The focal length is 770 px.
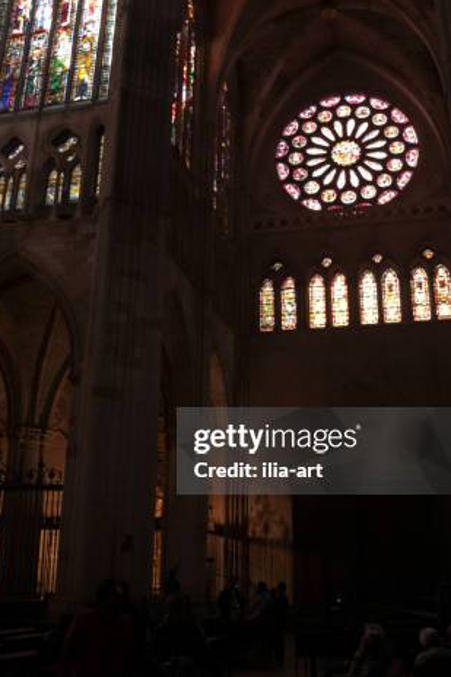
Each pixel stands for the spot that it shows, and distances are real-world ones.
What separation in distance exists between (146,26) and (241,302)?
9.36 m

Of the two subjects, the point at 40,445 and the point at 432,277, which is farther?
the point at 432,277

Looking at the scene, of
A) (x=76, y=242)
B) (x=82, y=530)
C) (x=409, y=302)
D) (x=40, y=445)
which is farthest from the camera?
(x=409, y=302)

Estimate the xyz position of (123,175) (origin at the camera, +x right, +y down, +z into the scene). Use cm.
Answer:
(-203, -323, 1519)

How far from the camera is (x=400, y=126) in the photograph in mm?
24317

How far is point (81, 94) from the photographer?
1764cm

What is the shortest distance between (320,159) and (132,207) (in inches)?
440

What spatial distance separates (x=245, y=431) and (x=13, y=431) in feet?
23.2

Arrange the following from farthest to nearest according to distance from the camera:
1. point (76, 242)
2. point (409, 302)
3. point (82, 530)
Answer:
point (409, 302)
point (76, 242)
point (82, 530)

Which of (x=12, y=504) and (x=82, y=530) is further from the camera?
(x=12, y=504)

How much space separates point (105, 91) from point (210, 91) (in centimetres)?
412

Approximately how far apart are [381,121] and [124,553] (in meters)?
16.9

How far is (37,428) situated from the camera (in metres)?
19.1

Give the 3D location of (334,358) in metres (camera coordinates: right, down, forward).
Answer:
(3.20, 0.57, 22.45)

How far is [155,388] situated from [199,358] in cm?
463

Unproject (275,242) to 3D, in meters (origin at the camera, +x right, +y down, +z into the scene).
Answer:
(1.56, -3.01, 24.12)

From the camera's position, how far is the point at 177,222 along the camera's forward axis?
18300 millimetres

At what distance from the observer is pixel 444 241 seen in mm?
22635

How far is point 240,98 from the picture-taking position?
2481cm

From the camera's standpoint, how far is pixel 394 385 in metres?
22.0

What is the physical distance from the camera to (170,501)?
17.4 m

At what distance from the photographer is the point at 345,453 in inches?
858

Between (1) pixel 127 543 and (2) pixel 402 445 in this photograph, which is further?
(2) pixel 402 445
